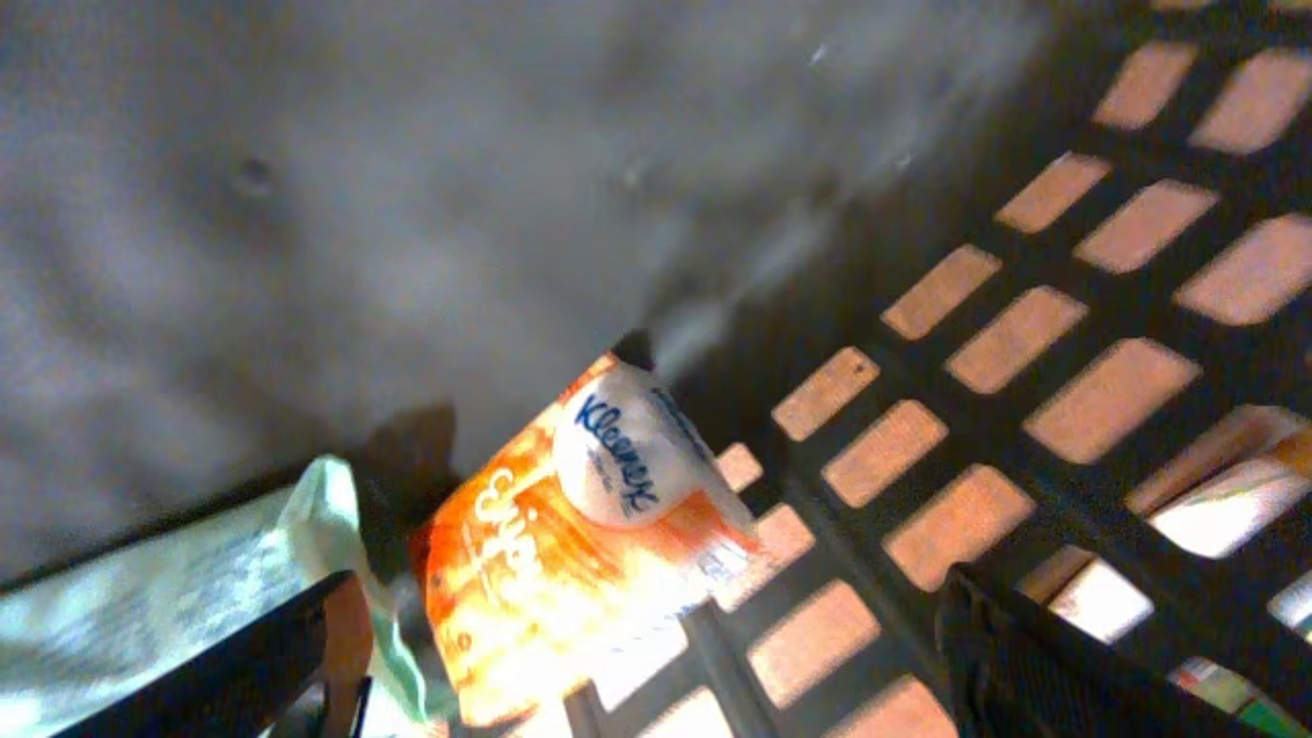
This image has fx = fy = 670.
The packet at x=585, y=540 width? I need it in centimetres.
I'd say 5.3 cm.
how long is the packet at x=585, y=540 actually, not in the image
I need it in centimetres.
Estimated 7.5 cm.
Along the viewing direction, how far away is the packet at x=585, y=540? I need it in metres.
Close to 0.142 m.
